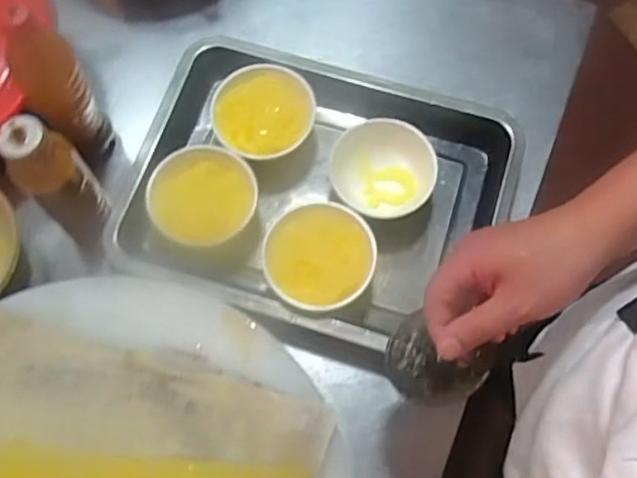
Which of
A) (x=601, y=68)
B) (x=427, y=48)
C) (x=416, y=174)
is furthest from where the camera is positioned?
(x=601, y=68)

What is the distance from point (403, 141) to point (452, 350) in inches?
12.10

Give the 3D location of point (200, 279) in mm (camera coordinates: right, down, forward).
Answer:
(-119, 41, 663)

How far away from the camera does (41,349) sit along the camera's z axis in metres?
0.604

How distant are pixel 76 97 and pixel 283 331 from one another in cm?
30.7

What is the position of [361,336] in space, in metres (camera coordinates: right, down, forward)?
(0.042, 0.095, 0.636)

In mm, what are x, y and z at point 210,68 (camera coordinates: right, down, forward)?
(-127, -201, 768)

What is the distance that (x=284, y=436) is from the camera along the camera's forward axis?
1.892ft

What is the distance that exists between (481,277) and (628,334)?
3.95 inches

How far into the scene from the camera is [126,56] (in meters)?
0.811

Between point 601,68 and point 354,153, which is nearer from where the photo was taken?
point 354,153

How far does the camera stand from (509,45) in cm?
80.9

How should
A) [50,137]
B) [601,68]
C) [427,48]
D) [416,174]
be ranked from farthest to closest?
[601,68] → [427,48] → [416,174] → [50,137]

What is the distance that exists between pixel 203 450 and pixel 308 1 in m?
0.557

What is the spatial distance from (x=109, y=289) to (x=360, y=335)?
24.9cm

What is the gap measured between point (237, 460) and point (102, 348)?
0.164m

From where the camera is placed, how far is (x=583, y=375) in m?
0.449

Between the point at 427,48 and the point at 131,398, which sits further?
the point at 427,48

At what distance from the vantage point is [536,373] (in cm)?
58.6

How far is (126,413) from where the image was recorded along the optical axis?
58.7 centimetres

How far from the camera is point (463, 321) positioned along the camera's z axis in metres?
0.464

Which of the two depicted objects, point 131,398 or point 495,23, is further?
point 495,23

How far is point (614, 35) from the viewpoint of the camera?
1727mm
